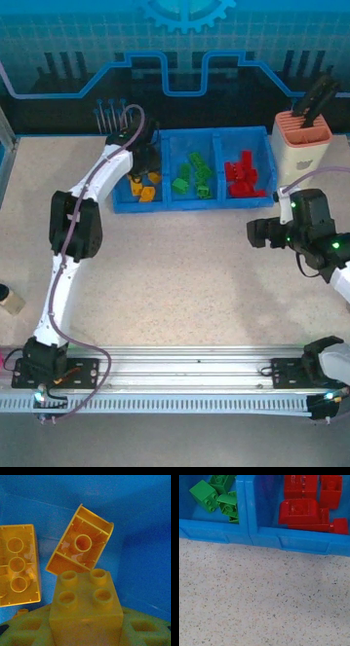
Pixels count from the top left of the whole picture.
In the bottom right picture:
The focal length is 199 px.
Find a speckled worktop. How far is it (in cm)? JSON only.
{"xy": [271, 608], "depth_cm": 29.4}
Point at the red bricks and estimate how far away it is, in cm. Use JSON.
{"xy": [306, 506], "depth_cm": 29.4}
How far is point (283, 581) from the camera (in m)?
0.31
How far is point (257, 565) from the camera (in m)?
0.32
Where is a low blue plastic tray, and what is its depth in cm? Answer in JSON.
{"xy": [302, 541], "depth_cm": 27.2}
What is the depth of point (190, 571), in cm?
32.8
